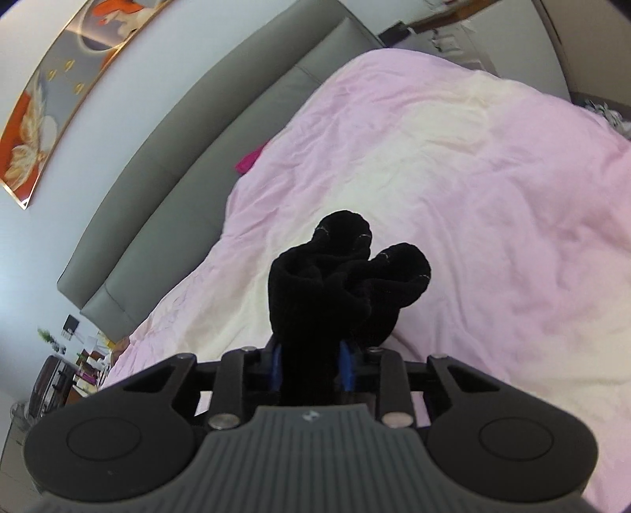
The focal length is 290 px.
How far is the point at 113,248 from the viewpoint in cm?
108.8

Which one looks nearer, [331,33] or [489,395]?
[489,395]

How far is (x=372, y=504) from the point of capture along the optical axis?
1.35 inches

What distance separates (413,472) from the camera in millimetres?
40

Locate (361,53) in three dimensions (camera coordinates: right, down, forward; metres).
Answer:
(0.171, -0.752, 0.841)

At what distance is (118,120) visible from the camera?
0.95 meters

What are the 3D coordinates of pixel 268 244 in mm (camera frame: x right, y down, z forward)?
(-90, -43, 593)

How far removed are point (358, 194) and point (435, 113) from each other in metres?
0.21

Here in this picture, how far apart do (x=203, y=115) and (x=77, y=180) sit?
28.48 inches

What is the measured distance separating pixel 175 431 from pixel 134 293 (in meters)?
1.31

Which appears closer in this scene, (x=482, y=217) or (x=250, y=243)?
(x=482, y=217)

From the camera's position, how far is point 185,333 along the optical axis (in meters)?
0.58

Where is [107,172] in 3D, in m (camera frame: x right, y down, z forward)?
(-0.928, -0.420, 1.040)

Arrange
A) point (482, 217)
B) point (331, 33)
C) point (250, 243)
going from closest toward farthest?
point (482, 217) < point (250, 243) < point (331, 33)

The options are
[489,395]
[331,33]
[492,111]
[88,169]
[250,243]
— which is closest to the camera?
[489,395]

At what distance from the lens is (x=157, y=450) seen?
43mm

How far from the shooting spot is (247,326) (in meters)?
0.52

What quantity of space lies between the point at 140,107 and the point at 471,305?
1.32 meters

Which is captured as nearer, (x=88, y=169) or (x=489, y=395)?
(x=489, y=395)

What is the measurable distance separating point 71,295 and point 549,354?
5.832 ft

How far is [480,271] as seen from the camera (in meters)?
0.28

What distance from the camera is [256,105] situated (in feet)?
3.02

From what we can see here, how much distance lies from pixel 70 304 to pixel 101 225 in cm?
69.0
